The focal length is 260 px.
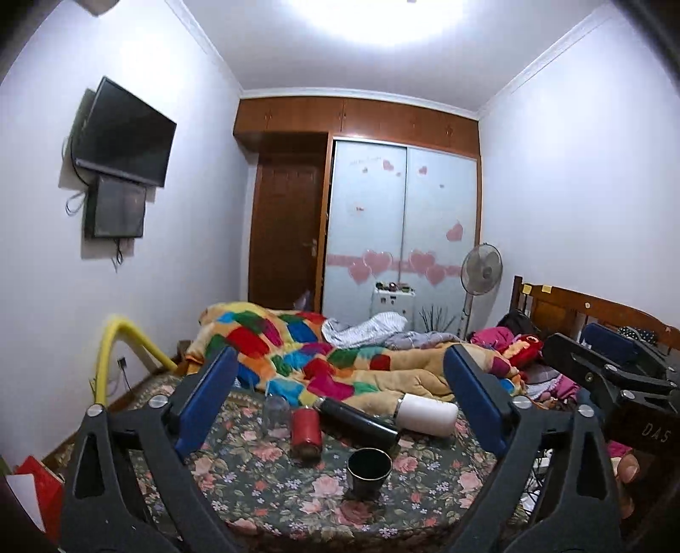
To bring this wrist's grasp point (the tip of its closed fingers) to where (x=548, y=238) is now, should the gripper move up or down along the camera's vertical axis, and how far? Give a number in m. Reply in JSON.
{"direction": "up", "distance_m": 0.271}

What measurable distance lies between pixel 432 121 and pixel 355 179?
1.04 meters

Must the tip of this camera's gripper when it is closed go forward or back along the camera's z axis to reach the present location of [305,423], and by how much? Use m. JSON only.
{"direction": "forward", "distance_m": 0.331}

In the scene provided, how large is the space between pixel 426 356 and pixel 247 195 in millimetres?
2798

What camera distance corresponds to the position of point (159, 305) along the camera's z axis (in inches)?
56.91

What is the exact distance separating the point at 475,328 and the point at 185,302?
260.3 centimetres

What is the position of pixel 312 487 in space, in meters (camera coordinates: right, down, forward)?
(-0.051, 0.379, 0.348)

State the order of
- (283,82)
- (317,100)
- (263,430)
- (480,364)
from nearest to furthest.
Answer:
(263,430), (480,364), (283,82), (317,100)

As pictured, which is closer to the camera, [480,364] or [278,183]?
[480,364]

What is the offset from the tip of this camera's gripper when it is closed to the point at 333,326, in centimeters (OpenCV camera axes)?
(-3.7, 23.3, 119.7)

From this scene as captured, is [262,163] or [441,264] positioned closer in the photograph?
[441,264]

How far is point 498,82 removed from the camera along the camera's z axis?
58.37 inches

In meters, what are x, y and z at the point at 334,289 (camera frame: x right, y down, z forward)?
(-0.061, 0.142, 2.450)

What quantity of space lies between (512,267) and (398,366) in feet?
4.79

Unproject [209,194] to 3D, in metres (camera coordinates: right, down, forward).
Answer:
(-1.169, -0.712, 2.042)

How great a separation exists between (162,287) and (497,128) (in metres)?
3.08

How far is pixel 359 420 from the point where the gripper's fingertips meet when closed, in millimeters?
442

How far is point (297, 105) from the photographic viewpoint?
222.2 centimetres

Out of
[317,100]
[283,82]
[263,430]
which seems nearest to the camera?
[263,430]

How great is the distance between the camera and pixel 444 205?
92.19 inches

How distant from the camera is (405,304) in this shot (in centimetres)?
209.1

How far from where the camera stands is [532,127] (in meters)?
1.33

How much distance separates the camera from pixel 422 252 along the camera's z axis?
2.39 meters

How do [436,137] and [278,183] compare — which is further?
[278,183]

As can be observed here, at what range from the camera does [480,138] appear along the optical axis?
222.7 cm

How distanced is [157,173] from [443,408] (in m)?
1.73

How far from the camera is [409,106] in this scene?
221.0 cm
